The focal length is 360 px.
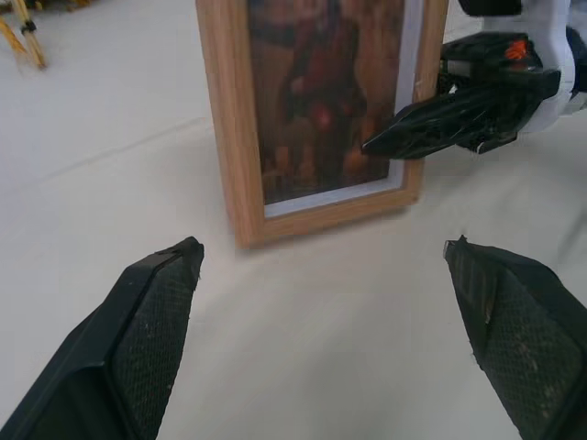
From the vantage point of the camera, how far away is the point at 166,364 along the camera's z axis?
0.250ft

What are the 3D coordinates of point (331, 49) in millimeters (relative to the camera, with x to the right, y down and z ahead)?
(19, -85, 176)

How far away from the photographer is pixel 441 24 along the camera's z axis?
0.603 feet

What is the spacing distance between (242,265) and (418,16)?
0.164 metres

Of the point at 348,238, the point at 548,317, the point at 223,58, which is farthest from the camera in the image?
the point at 348,238

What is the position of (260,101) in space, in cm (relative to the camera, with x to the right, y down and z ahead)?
(-1.6, -5.9, 17.7)

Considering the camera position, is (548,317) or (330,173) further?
(330,173)

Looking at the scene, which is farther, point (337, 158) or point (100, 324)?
point (337, 158)

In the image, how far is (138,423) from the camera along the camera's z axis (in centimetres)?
6.4

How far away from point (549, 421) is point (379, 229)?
0.610 feet

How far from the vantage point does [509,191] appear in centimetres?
27.3

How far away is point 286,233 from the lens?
216 mm

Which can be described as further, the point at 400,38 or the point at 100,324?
the point at 400,38

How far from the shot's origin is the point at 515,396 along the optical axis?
71 millimetres

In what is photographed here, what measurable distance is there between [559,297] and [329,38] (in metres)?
0.152

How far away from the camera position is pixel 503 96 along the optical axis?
19.8 cm

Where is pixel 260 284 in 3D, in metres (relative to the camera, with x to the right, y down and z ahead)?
(-0.019, 0.037, 0.209)

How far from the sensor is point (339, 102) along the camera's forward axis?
0.631 ft

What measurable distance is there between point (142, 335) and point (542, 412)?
73 mm

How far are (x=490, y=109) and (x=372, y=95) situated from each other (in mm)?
67

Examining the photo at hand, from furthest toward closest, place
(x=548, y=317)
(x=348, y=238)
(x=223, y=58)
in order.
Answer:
(x=348, y=238)
(x=223, y=58)
(x=548, y=317)

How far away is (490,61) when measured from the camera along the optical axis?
0.628ft

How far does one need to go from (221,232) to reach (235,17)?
0.414 ft
